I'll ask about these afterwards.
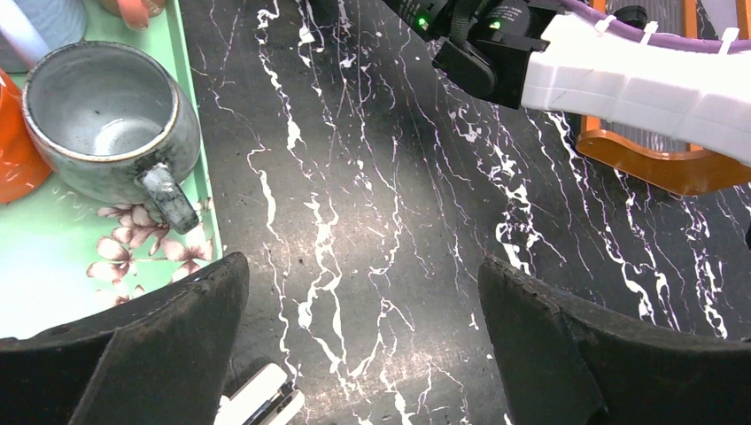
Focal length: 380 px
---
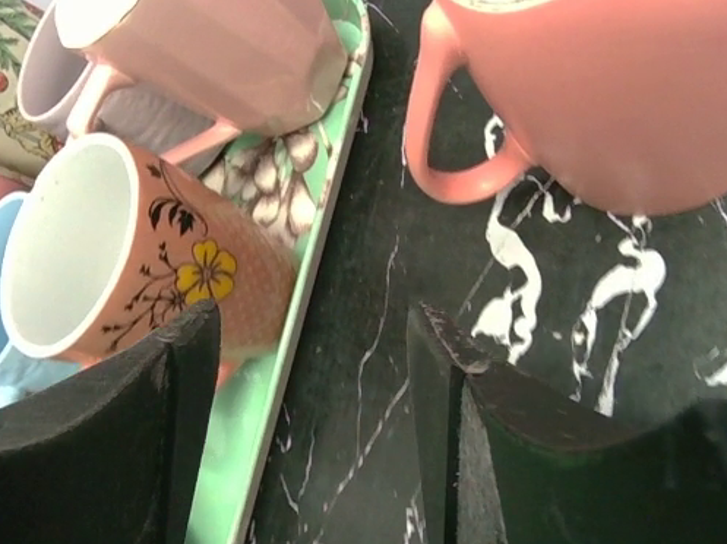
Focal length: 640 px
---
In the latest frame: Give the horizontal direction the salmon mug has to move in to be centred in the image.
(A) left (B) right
(A) left
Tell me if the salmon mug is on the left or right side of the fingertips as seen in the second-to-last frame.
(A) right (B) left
(B) left
